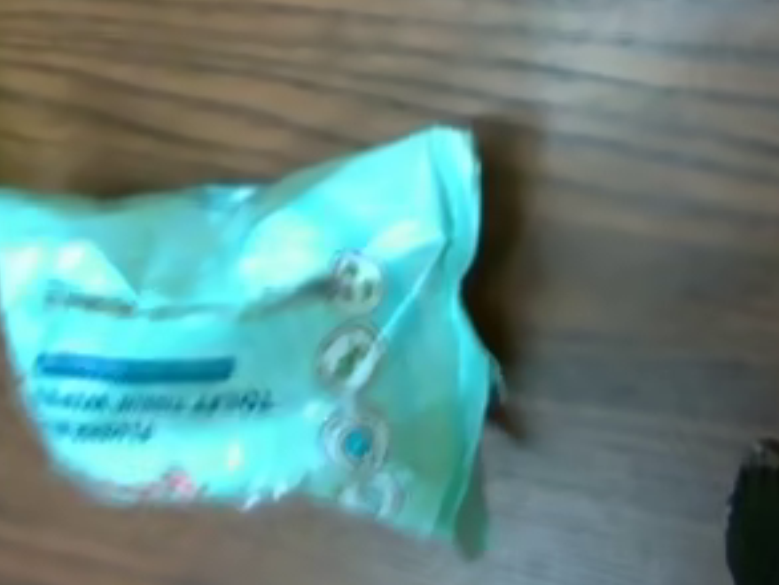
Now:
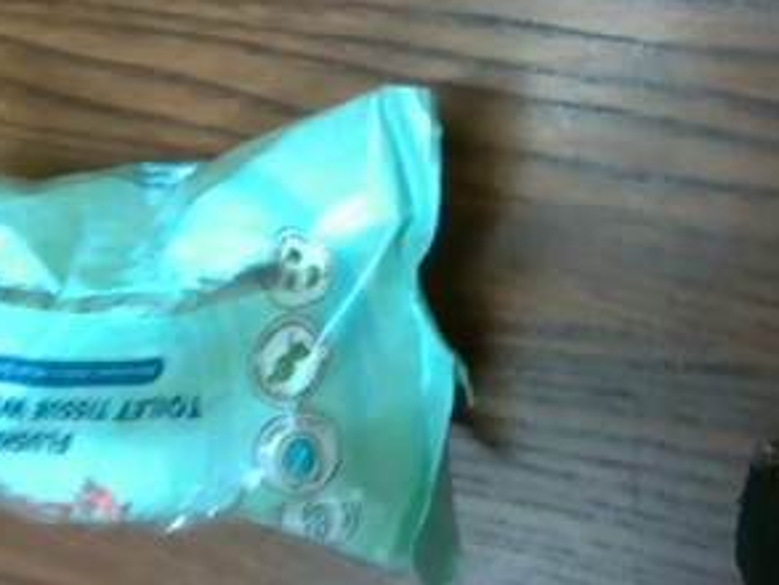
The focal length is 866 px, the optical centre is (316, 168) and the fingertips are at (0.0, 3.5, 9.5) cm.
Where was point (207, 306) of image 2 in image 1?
[273, 314]
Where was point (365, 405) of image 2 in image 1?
[413, 399]
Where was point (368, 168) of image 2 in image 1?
[416, 197]
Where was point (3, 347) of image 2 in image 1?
[87, 349]
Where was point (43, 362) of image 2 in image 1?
[123, 362]
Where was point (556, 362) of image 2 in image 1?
[574, 361]
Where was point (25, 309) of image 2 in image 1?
[106, 317]
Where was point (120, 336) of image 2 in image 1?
[194, 340]
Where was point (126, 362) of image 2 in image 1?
[200, 362]
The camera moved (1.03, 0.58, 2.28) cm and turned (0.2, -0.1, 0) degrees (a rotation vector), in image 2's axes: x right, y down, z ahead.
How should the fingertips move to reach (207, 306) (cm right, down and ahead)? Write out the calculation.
In image 1: (273, 314)
Lens distortion: small
With the camera's turn undone = (273, 314) rotated by (-0.2, 0.1, 0) degrees = (274, 317)
Parallax in x = 274 - 207 = 67 px
Pixels from centre = 274 - 316 = -42 px
Depth = (focal length * move right - pixels from centre * move ahead) / parallax = (866 * 1.03 - (-42) * 2.28) / 67 = (891.98 - (-95.76)) / 67 = 987.74 / 67 = 14.7 cm
Right of the camera = (x - centre x) * depth / focal length = (207 - 316) * 14.7 / 866 = -1.9 cm
Down from the camera = (y - centre y) * depth / focal length = (306 - 168) * 14.7 / 866 = 2.3 cm
Offset = (right, down, depth) - fingertips = (-1.9, 2.3, 14.7) - (0.0, 3.5, 9.5) = (-1.9, -1.2, 5.2) cm
Between the fingers? no
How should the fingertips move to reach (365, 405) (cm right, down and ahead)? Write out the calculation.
In image 1: (413, 399)
Lens distortion: small
With the camera's turn undone = (413, 399) rotated by (-0.2, 0.1, 0) degrees = (415, 402)
Parallax in x = 415 - 365 = 50 px
Pixels from centre = 415 - 316 = 99 px
Depth = (focal length * move right - pixels from centre * move ahead) / parallax = (866 * 1.03 - 99 * 2.28) / 50 = (891.98 - 225.72) / 50 = 666.26 / 50 = 13.3 cm
Right of the camera = (x - centre x) * depth / focal length = (365 - 316) * 13.3 / 866 = 0.8 cm
Down from the camera = (y - centre y) * depth / focal length = (405 - 168) * 13.3 / 866 = 3.6 cm
Offset = (right, down, depth) - fingertips = (0.8, 3.6, 13.3) - (0.0, 3.5, 9.5) = (0.8, 0.1, 3.8) cm
Between the fingers? no
